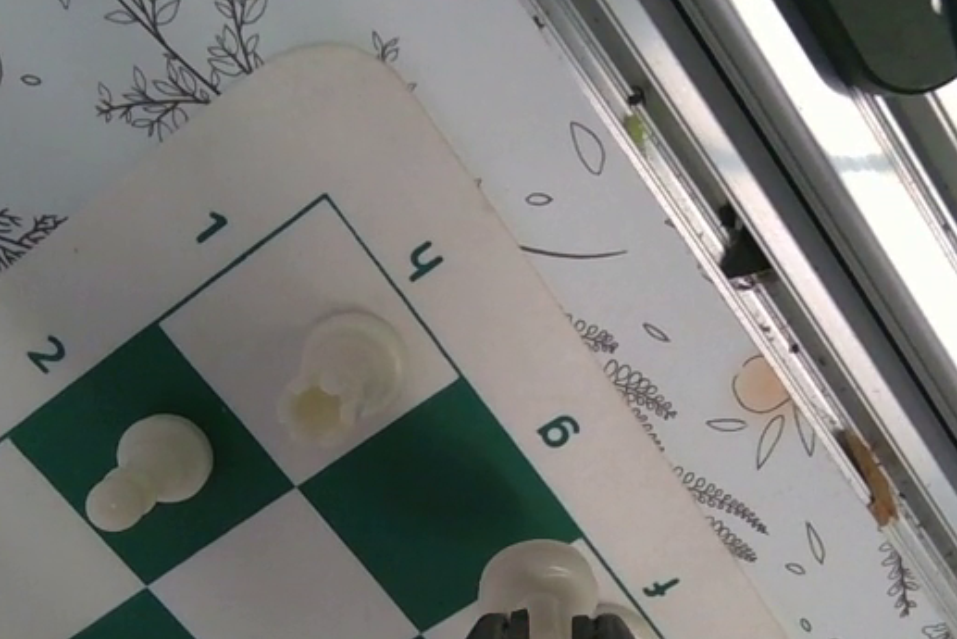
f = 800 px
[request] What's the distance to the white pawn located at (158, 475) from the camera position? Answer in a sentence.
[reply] The distance between the lens and the white pawn located at (158, 475) is 13.3 cm.
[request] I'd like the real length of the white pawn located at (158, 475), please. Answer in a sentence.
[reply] The physical length of the white pawn located at (158, 475) comes to roughly 2.2 cm.
